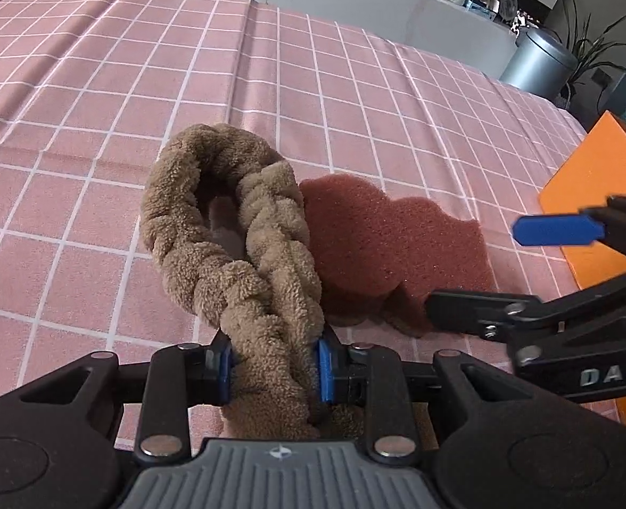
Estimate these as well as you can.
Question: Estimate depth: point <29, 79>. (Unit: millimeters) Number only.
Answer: 237

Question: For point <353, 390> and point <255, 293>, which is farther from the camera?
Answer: point <255, 293>

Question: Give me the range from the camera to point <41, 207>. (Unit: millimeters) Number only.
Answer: 184

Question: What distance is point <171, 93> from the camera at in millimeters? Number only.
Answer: 273

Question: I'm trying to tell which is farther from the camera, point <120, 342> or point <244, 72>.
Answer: point <244, 72>

